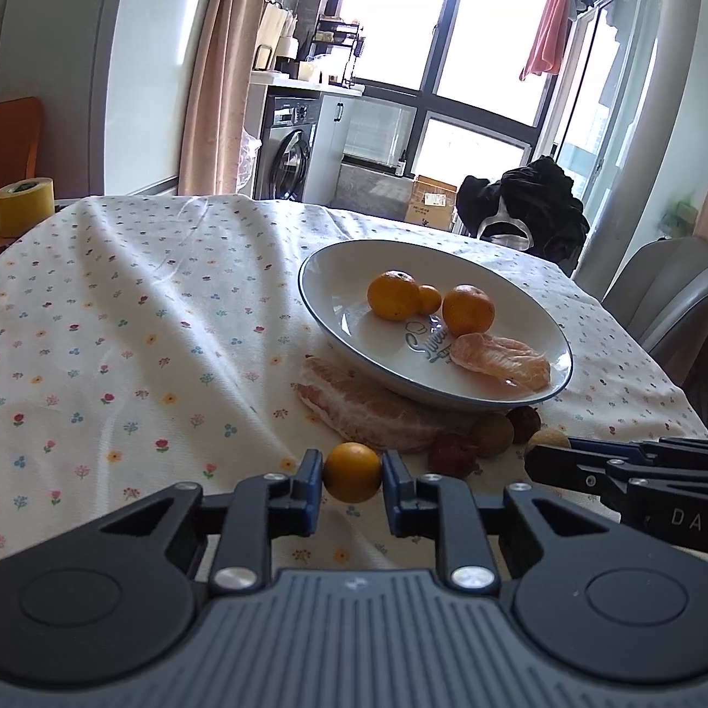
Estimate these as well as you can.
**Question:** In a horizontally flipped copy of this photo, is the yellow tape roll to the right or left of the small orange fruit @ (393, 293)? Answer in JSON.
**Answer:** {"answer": "right"}

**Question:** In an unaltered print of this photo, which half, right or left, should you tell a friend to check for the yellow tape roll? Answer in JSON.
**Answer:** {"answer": "left"}

